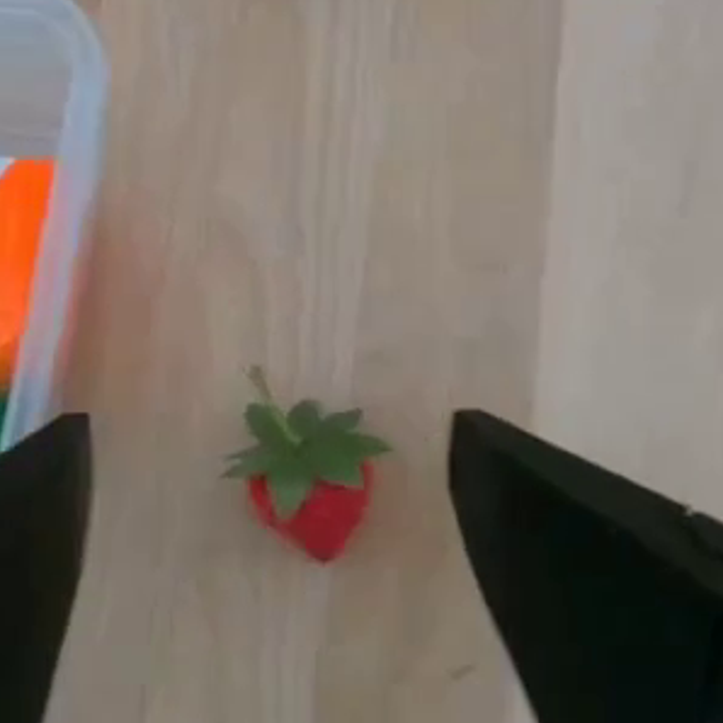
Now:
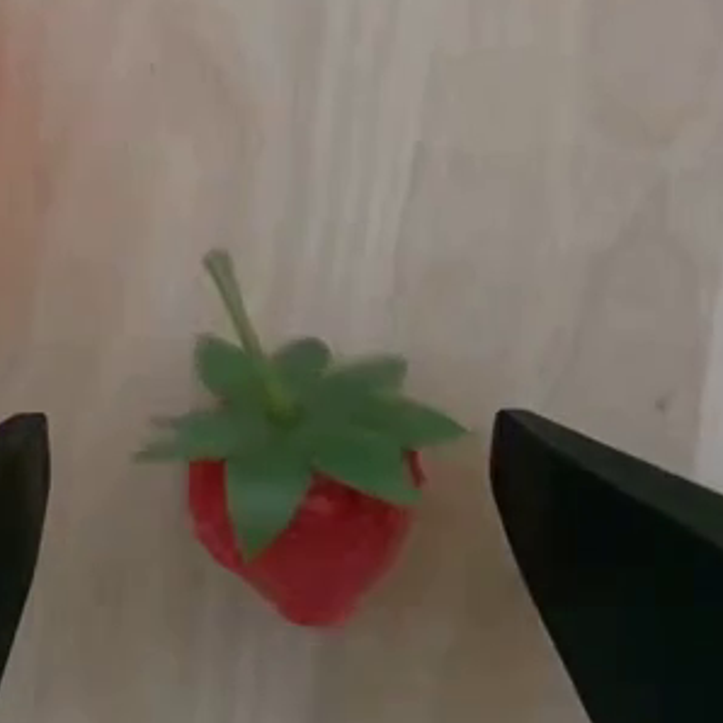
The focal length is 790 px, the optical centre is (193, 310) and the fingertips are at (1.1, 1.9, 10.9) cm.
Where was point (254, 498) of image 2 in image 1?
[284, 494]
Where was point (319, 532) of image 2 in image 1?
[319, 508]
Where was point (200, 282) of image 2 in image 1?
[244, 380]
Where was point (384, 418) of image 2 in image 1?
[349, 444]
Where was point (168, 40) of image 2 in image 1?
[207, 229]
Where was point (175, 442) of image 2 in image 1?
[240, 467]
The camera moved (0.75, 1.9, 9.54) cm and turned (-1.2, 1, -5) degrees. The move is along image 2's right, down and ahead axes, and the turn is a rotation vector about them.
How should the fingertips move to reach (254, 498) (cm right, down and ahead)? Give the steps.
Match in image 1: (284, 494)
Lens distortion: small
Without the rotation = (284, 494) rotated by (1.2, -1, 5) degrees = (254, 483)
Parallax in y = 483 - 498 = -15 px
Pixels from centre = 483 - 310 = 173 px
Depth = (focal length × move down - pixels from centre × move ahead) / parallax = (790 × 1.9 - 173 × 9.54) / (-15) = (1501 - 1650.42) / (-15) = -149.42 / (-15) = 10.0 cm
Right of the camera = (x - centre x) × depth / focal length = (254 - 193) × 10.0 / 790 = 0.8 cm
Down from the camera = (y - centre y) × depth / focal length = (498 - 310) × 10.0 / 790 = 2.4 cm
From the fingertips = (right, down, depth) - fingertips = (0.8, 2.4, 10.0) - (1.1, 1.9, 10.9) = (-0.3, 0.5, -0.9) cm
Is that point where the fingertips would close? yes
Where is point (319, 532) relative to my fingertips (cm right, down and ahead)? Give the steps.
Match in image 1: (319, 508)
Lens distortion: small
Without the rotation = (319, 508) rotated by (1.2, -1, 5) degrees = (287, 500)
Parallax in x = 287 - 319 = -32 px
Pixels from centre = 287 - 193 = 94 px
Depth = (focal length × move right - pixels from centre × move ahead) / parallax = (790 × 0.75 - 94 × 9.54) / (-32) = (592.5 - 896.76) / (-32) = -304.26 / (-32) = 9.5 cm
Right of the camera = (x - centre x) × depth / focal length = (319 - 193) × 9.5 / 790 = 1.5 cm
Down from the camera = (y - centre y) × depth / focal length = (532 - 310) × 9.5 / 790 = 2.7 cm
From the fingertips = (right, down, depth) - fingertips = (1.5, 2.7, 9.5) - (1.1, 1.9, 10.9) = (0.4, 0.8, -1.4) cm
Is that point where the fingertips would close? yes
